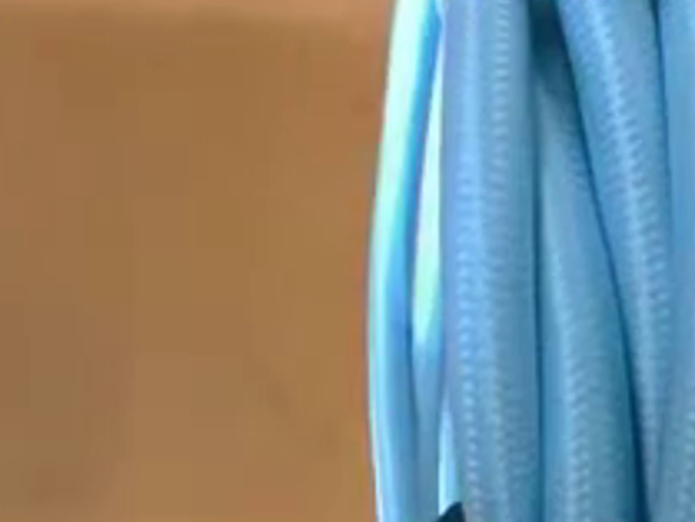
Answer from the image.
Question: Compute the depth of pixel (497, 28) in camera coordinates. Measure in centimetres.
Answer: roughly 8.5 cm

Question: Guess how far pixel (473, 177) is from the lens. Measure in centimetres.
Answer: roughly 8.3 cm

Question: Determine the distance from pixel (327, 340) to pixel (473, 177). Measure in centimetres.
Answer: roughly 20.1 cm

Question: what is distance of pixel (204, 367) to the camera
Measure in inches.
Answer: roughly 10.6 in

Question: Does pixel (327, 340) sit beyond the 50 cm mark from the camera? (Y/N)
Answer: N

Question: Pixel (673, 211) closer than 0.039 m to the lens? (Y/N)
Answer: N

